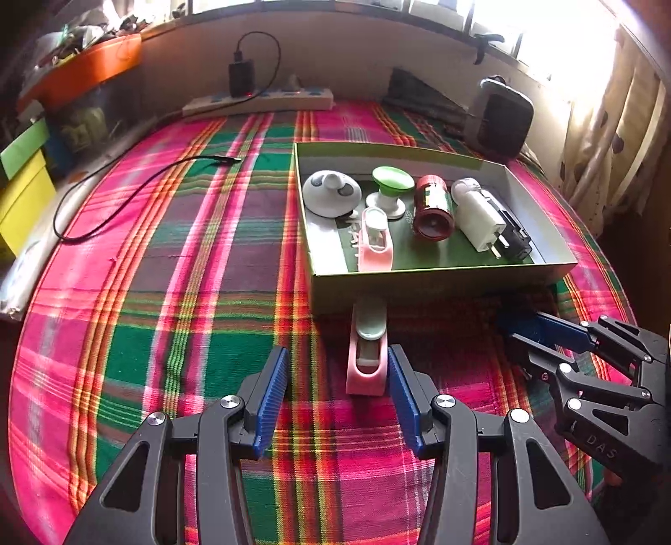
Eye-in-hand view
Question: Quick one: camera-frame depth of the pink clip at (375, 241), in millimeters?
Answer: 152 millimeters

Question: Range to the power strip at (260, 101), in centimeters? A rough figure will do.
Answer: 32 centimeters

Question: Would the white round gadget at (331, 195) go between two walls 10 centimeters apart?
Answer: yes

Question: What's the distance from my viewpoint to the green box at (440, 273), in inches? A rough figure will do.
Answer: 5 inches

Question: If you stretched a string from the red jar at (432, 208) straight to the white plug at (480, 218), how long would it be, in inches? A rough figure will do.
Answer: 2 inches

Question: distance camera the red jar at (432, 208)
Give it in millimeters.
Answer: 164 millimeters

